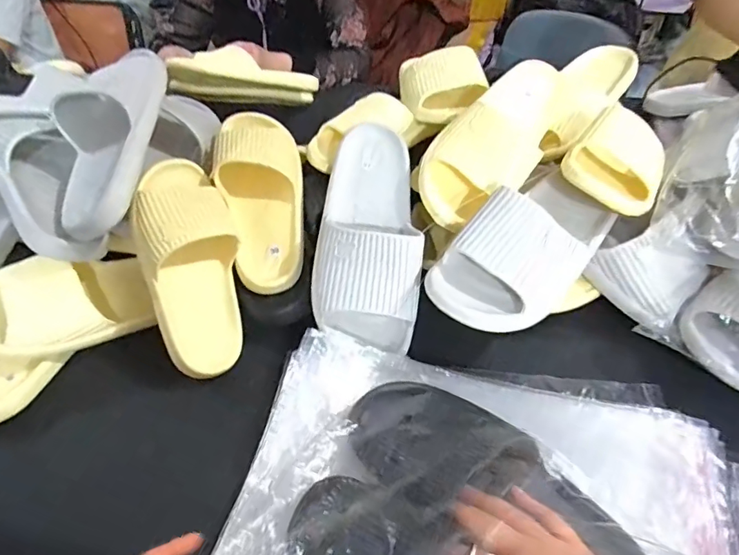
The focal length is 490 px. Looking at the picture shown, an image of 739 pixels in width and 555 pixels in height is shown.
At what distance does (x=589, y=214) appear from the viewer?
1.775 feet

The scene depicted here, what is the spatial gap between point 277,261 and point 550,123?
0.362m

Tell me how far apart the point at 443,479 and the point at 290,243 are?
32.0 cm

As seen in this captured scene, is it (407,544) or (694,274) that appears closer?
(407,544)

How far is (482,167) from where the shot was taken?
1.745ft

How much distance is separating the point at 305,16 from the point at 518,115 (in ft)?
2.506

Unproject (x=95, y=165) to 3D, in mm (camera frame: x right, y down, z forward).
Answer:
(-303, -124, 543)

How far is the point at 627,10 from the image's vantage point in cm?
206.4

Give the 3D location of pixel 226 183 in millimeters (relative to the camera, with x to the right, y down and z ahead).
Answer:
(-166, -109, 570)

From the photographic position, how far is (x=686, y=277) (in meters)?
0.519

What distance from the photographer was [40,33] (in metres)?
1.317

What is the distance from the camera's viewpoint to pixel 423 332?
1.743 ft

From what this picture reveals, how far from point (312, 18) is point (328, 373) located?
94.0cm

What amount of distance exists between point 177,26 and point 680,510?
1.258 metres

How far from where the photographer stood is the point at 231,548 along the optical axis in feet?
1.244

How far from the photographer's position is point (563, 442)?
443 mm

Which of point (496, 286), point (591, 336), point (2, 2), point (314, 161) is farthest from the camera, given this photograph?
point (2, 2)

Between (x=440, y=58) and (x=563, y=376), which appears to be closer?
(x=563, y=376)

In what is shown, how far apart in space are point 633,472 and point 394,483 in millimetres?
214

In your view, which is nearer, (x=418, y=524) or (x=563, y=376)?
(x=418, y=524)

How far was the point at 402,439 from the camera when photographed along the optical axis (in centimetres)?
40.4

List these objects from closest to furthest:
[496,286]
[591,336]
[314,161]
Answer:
[496,286] < [591,336] < [314,161]

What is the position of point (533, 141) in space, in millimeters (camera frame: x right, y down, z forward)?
(185, -153, 555)
